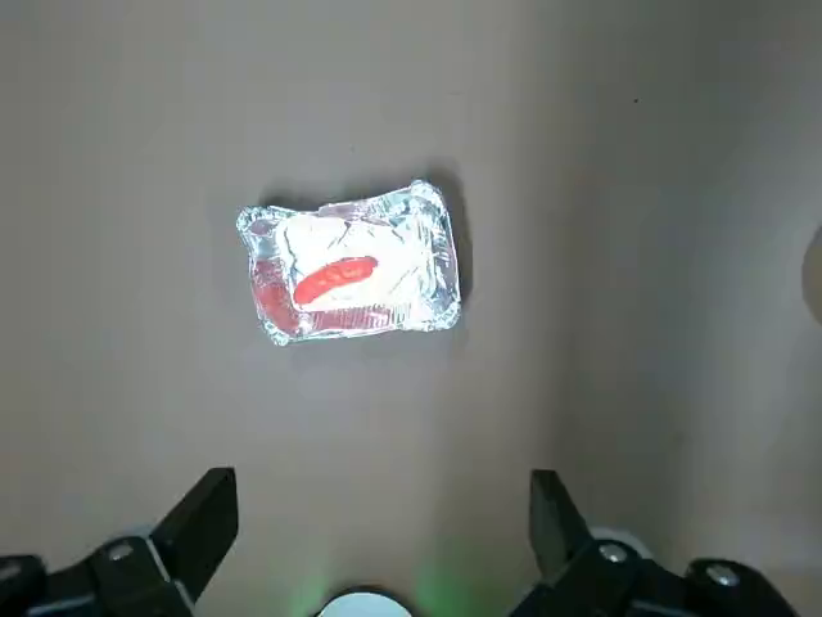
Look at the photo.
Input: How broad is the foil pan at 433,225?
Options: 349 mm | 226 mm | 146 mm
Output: 146 mm
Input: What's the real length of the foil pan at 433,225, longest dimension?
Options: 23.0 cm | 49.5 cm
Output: 23.0 cm
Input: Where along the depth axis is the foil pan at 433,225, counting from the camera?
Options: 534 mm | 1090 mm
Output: 534 mm
